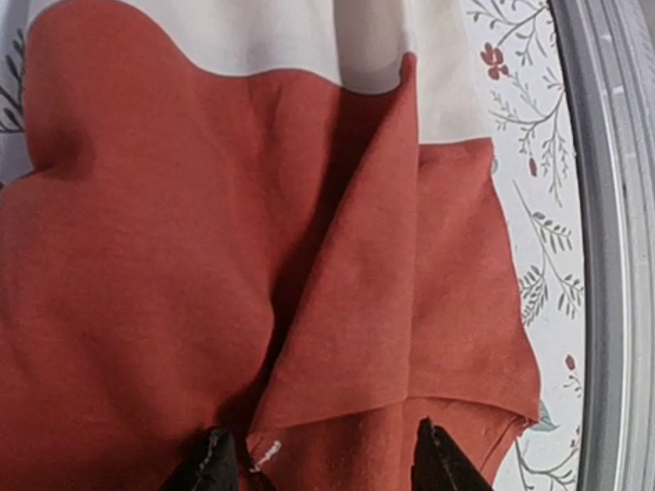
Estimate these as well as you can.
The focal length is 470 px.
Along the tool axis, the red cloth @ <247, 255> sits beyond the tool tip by 28 millimeters.
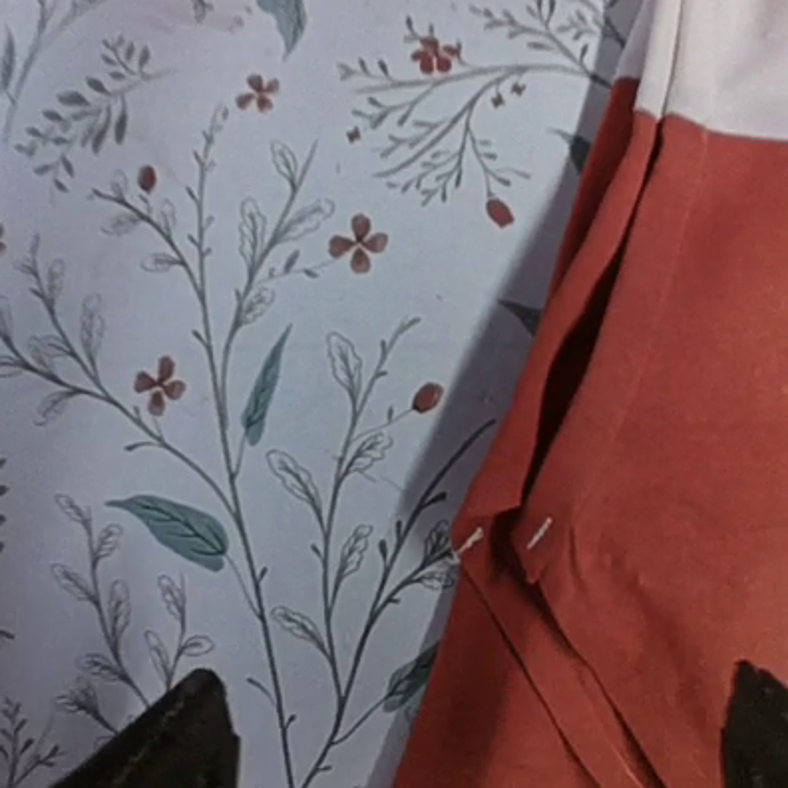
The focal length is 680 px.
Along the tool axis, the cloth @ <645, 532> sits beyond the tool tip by 50 millimeters.
